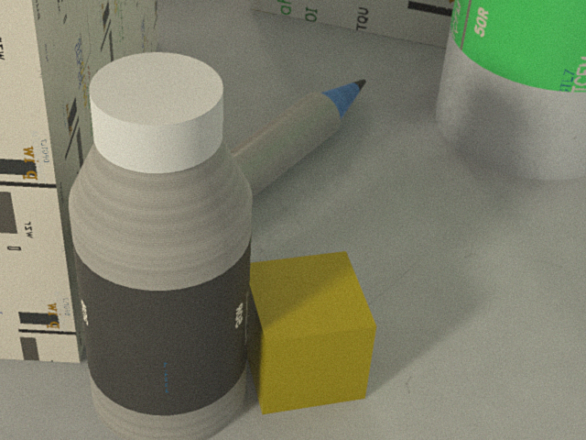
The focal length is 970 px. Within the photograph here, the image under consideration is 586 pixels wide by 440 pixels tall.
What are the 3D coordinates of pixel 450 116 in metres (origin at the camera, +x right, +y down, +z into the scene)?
(0.062, -0.041, 0.385)

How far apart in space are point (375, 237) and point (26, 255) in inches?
5.08

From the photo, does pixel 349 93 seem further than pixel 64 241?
Yes

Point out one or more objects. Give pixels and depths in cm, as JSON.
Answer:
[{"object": "bottle", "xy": [162, 251], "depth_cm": 22.4}]

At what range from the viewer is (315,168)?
1.220 ft

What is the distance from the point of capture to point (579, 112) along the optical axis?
13.94 inches

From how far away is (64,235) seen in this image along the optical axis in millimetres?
261

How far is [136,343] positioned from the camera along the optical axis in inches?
9.57

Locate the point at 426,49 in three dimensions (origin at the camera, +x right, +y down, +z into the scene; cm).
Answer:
(6.1, -7.7, 44.3)

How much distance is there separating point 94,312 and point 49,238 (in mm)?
28

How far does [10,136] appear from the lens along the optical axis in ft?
0.780

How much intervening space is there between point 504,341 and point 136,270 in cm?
13.5

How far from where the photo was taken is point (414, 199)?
14.20 inches

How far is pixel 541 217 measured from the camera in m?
0.357

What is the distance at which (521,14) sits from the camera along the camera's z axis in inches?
13.21

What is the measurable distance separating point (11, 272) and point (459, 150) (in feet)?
0.623

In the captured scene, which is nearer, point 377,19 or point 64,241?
point 64,241
